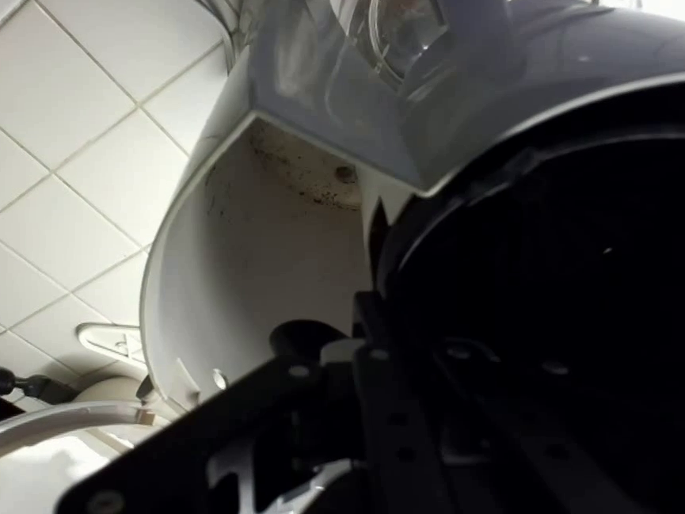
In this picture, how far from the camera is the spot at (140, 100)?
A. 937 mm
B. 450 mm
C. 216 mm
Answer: B. 450 mm
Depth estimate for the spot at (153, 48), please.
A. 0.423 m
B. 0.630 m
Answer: A. 0.423 m
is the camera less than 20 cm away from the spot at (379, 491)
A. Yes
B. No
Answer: A. Yes
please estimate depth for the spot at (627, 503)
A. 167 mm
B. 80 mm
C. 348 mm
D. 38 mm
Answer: B. 80 mm
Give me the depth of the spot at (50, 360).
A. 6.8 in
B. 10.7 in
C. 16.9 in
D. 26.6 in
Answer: D. 26.6 in
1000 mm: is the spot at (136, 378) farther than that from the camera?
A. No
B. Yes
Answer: A. No
